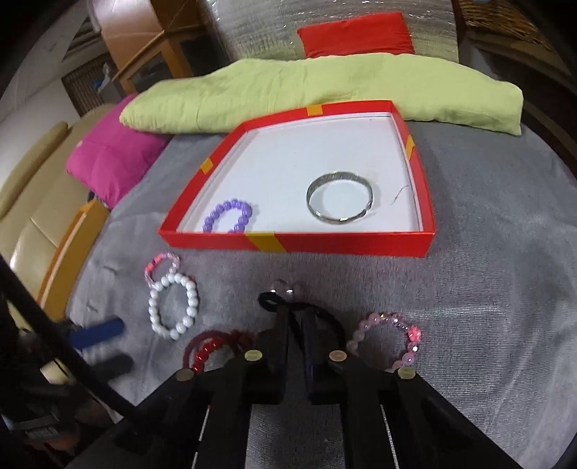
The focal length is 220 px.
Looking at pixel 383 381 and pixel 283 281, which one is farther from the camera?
pixel 283 281

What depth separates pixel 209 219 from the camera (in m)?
0.226

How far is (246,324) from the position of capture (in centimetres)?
15.7

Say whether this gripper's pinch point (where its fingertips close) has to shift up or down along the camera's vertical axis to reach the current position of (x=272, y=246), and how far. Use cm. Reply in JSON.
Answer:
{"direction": "up", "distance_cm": 4.2}

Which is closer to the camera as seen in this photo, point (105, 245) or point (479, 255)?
point (479, 255)

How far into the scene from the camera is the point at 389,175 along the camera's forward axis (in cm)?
19.9

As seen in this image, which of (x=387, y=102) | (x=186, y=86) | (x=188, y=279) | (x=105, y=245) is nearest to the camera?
(x=188, y=279)

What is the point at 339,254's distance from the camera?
0.552ft

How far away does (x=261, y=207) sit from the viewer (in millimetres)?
220

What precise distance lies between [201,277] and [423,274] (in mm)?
189

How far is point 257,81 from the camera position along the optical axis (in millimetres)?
324

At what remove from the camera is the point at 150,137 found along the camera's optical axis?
1.386ft

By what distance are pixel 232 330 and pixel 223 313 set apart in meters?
0.018

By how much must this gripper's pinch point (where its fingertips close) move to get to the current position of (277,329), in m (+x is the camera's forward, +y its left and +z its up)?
(-0.029, 0.008, 0.001)

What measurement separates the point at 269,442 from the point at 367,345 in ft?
0.299

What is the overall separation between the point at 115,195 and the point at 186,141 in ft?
0.718

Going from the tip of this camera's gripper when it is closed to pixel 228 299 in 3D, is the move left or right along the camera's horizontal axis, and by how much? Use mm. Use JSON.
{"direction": "left", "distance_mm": 54}

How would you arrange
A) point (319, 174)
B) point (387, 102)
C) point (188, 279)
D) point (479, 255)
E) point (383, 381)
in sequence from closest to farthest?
point (383, 381) < point (479, 255) < point (188, 279) < point (319, 174) < point (387, 102)

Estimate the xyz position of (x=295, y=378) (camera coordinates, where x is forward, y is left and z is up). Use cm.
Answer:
(12.6, -0.2, -7.9)

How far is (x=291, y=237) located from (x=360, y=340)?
0.086 meters

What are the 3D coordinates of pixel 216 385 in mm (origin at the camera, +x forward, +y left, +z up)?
(65, 27, -46)

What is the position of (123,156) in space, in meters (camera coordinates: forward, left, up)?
(0.396, 0.424, 0.247)

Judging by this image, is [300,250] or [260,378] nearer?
[260,378]

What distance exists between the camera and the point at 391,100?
248mm

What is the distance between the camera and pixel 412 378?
6.3 cm

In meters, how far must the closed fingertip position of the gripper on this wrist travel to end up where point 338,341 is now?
0.033

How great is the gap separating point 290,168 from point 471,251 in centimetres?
20.7
